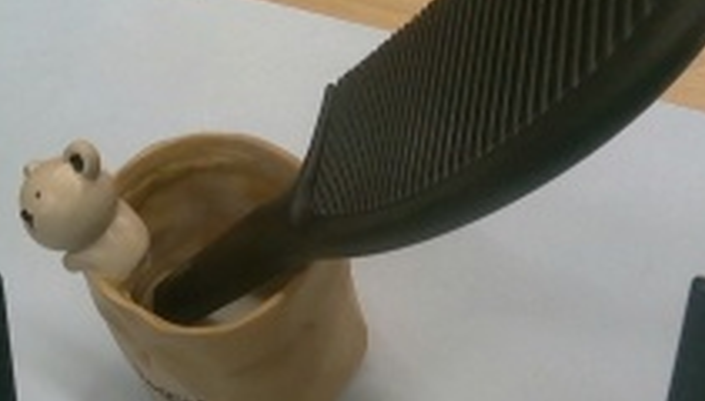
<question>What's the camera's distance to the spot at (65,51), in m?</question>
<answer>~0.408 m</answer>
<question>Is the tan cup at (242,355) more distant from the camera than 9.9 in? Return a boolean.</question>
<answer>false</answer>
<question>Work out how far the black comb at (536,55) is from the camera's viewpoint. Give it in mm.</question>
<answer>~111 mm</answer>
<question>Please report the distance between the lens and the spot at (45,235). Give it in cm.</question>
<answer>~18.2 cm</answer>
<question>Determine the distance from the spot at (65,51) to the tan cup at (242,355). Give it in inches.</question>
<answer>~11.5 in</answer>
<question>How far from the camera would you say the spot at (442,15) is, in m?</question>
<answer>~0.143 m</answer>
